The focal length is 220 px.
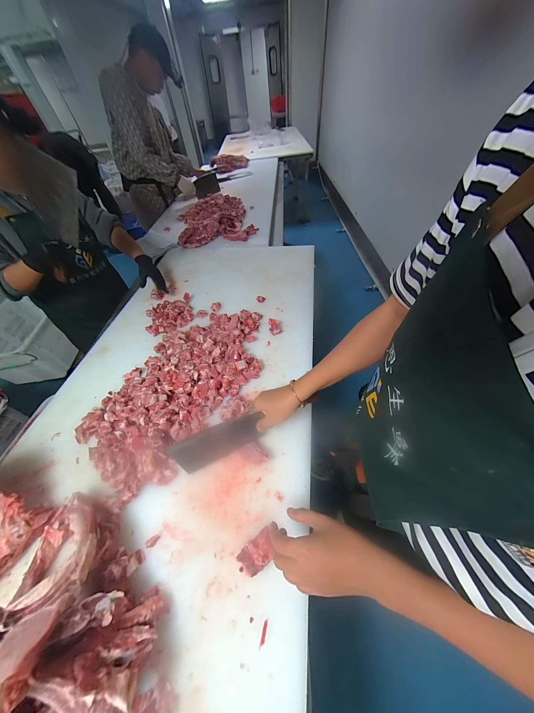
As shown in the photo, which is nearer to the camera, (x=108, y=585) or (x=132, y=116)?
(x=108, y=585)

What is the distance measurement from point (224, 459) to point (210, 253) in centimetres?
94.6

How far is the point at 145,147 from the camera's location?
1.153 metres

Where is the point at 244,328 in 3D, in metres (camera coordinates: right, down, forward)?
(-0.077, -0.093, 0.760)

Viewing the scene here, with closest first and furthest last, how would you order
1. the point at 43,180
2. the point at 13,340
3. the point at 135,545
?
the point at 135,545
the point at 43,180
the point at 13,340

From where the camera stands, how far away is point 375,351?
0.397 m

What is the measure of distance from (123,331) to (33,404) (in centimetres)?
132.6

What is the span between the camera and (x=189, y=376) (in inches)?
24.52

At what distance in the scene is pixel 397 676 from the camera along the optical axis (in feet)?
2.922

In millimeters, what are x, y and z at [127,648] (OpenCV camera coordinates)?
(-200, 417, 322)

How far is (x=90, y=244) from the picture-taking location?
0.861 m

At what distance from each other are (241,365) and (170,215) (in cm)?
130.3

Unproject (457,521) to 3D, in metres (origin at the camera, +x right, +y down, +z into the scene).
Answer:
(0.141, 0.121, 0.165)

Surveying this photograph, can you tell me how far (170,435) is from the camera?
0.551 meters

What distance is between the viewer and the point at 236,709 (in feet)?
1.053

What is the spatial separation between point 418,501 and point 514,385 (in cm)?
12.9

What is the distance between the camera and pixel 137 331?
0.810m

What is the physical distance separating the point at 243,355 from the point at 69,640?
59.5cm

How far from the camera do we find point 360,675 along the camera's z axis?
906mm

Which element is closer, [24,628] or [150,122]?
[24,628]

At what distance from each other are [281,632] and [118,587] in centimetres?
28.5

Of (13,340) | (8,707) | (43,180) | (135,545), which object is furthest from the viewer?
(13,340)

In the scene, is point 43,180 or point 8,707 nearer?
point 8,707
